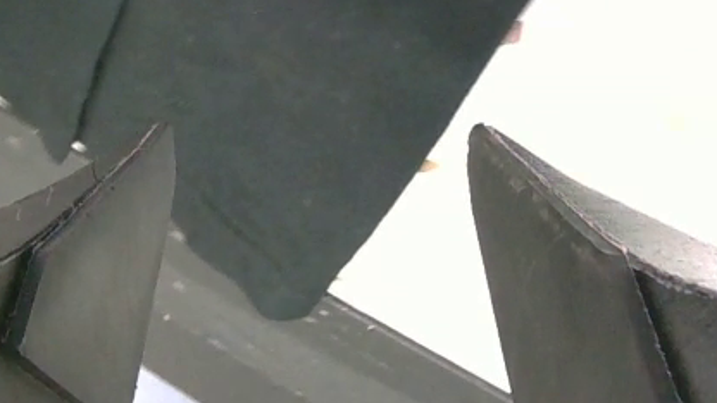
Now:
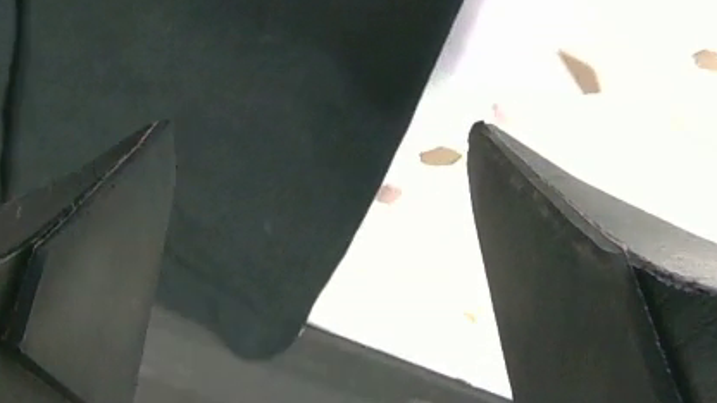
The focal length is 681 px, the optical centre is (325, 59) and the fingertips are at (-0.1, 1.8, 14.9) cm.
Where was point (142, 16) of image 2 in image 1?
[234, 0]
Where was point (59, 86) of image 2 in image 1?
[150, 49]
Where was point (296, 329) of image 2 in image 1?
[318, 296]
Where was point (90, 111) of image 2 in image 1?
[172, 74]
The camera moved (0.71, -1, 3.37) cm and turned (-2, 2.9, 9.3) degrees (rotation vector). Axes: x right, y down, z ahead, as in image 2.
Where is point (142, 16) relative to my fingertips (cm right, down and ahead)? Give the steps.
Same point in image 1: (234, 0)
Lens distortion: small
Without the rotation = (234, 0) rotated by (2, -2.9, -9.3) degrees = (188, -6)
Disparity in x = 188 − 142 = 46 px
Pixels from centre = 188 − 325 = -137 px
Depth = (focal length × move right − pixels from centre × move ahead) / disparity = (681 × 0.71 − (-137) × 3.37) / 46 = (483.51 − (-461.69)) / 46 = 945.2 / 46 = 20.5 cm
Right of the camera = (x − centre x) × depth / focal length = (142 − 325) × 20.5 / 681 = -5.5 cm
Down from the camera = (y − centre y) × depth / focal length = (16 − 59) × 20.5 / 681 = -1.3 cm
Offset = (right, down, depth) − fingertips = (-5.5, -1.3, 20.5) − (-0.1, 1.8, 14.9) = (-5.4, -3.1, 5.6) cm
Would closing now pinch that exact spot? no
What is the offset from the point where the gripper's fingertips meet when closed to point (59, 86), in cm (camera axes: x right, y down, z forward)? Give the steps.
Same point in image 1: (150, 49)
Lens distortion: small
Without the rotation = (150, 49) rotated by (2, -2.9, -9.3) degrees = (112, 57)
Disparity in x = 112 − 59 = 53 px
Pixels from centre = 112 − 325 = -213 px
Depth = (focal length × move right − pixels from centre × move ahead) / disparity = (681 × 0.71 − (-213) × 3.37) / 53 = (483.51 − (-717.81)) / 53 = 1201.32 / 53 = 22.7 cm
Right of the camera = (x − centre x) × depth / focal length = (59 − 325) × 22.7 / 681 = -8.9 cm
Down from the camera = (y − centre y) × depth / focal length = (86 − 59) × 22.7 / 681 = 0.9 cm
Offset = (right, down, depth) − fingertips = (-8.9, 0.9, 22.7) − (-0.1, 1.8, 14.9) = (-8.8, -0.9, 7.8) cm
Would closing now pinch that exact spot? no
